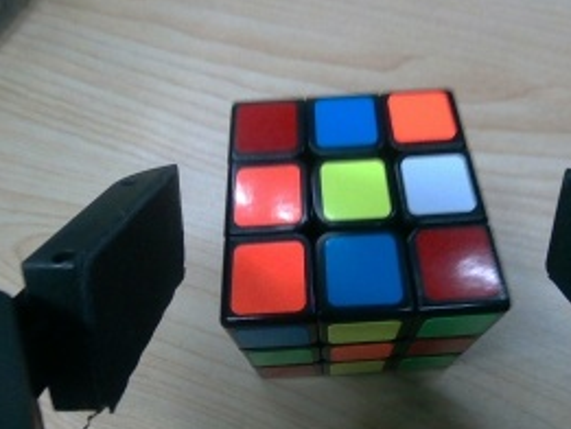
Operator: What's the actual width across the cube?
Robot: 55 millimetres.
